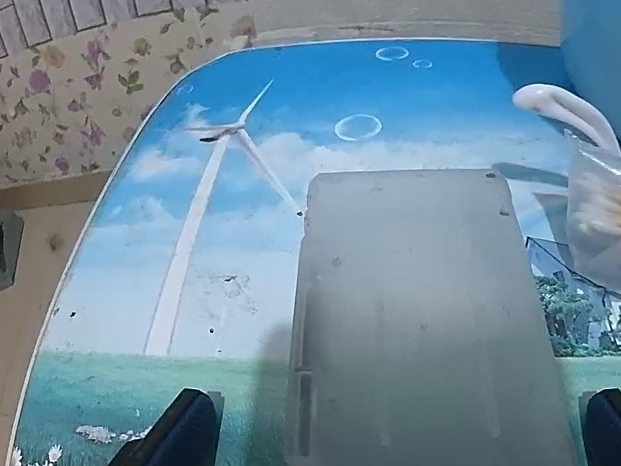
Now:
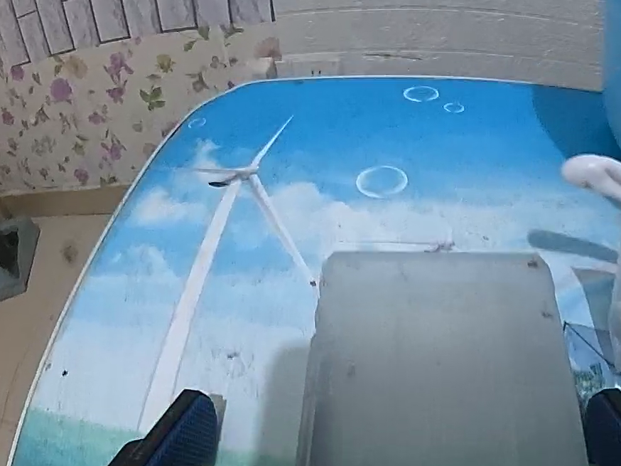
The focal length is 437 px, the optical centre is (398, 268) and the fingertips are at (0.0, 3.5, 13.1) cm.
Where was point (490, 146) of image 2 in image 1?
[457, 96]
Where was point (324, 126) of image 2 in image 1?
[304, 85]
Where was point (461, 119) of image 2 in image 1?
[429, 73]
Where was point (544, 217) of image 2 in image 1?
[507, 152]
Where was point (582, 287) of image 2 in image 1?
[543, 209]
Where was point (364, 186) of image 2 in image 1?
[342, 132]
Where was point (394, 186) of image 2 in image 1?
[370, 131]
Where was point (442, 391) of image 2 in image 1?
[415, 274]
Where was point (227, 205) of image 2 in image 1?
[217, 157]
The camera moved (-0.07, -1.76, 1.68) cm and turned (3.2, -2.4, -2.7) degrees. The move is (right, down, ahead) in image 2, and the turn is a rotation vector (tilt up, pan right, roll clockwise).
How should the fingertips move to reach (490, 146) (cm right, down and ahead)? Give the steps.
In image 1: (457, 96)
Lens distortion: too large to triangulate
Depth ≈ 19.6 cm
Right of the camera ≈ 4.3 cm
Down from the camera ≈ -5.7 cm
From the fingertips = (right, down, depth) − fingertips = (4.3, -5.7, 19.6) − (0.0, 3.5, 13.1) = (4.3, -9.2, 6.5) cm
If I closed now, would that point be between the fingertips? no
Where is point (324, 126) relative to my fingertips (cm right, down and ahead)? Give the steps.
In image 1: (304, 85)
Lens distortion: too large to triangulate
Depth ≈ 20.9 cm
Right of the camera ≈ -3.7 cm
Down from the camera ≈ -7.1 cm
From the fingertips = (right, down, depth) − fingertips = (-3.7, -7.1, 20.9) − (0.0, 3.5, 13.1) = (-3.7, -10.6, 7.8) cm
If I closed now, would that point be between the fingertips? no
